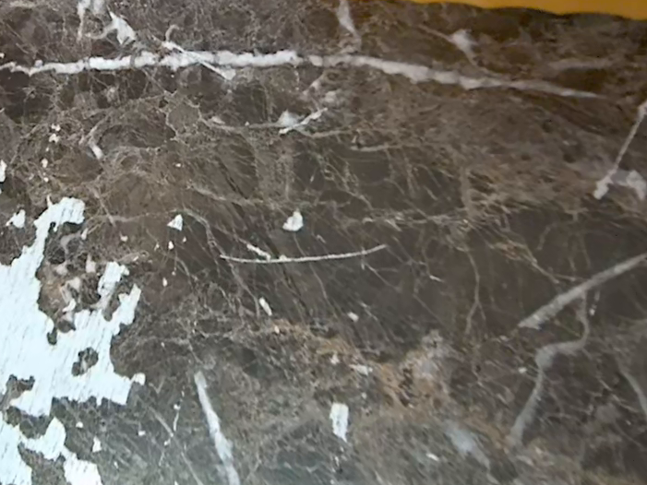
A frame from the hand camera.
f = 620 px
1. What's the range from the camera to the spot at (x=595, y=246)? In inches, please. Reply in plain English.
From the lens, the spot at (x=595, y=246) is about 8.9 inches away.
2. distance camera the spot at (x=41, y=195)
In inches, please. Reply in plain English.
The spot at (x=41, y=195) appears at a camera distance of 11.0 inches.
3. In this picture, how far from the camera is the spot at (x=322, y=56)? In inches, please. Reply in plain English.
The spot at (x=322, y=56) lies at roughly 9.9 inches from the camera.
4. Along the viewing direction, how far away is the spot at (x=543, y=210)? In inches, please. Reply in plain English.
The spot at (x=543, y=210) lies at roughly 9.1 inches from the camera.
